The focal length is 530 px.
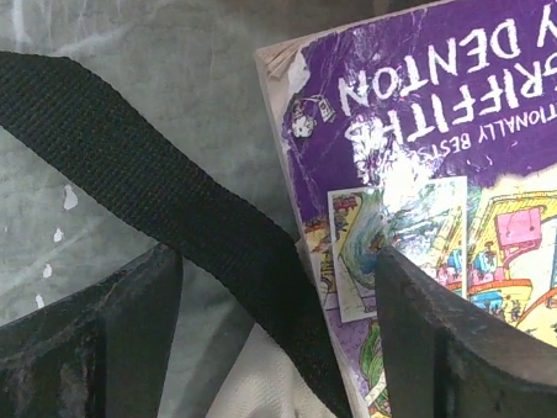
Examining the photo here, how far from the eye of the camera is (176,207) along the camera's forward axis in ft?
0.510

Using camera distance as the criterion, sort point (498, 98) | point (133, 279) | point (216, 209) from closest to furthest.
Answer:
point (133, 279) → point (498, 98) → point (216, 209)

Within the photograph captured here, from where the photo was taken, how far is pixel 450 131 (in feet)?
0.453

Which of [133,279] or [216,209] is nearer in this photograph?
[133,279]

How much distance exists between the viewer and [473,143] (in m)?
0.139

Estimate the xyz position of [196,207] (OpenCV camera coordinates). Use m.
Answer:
(-0.024, 0.000, 0.158)

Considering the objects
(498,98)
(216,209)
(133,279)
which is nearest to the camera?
(133,279)

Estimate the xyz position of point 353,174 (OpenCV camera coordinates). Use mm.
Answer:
(20, -9, 140)

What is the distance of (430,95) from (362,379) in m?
0.082

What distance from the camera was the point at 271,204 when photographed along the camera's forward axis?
0.173 meters

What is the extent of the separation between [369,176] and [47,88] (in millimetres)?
87

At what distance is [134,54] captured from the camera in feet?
0.484

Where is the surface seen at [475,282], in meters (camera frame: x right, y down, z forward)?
(0.056, 0.021, 0.149)

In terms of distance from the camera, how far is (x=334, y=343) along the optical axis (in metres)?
0.153

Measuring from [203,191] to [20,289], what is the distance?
57mm

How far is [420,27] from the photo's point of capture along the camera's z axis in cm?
13.0

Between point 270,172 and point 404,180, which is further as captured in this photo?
point 270,172

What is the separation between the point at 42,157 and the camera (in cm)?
14.2

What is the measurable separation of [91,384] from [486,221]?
0.353ft

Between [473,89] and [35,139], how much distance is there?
4.53 inches

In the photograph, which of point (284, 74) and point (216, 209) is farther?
point (216, 209)

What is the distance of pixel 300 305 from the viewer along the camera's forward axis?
0.166m

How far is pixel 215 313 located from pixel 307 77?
8.2cm
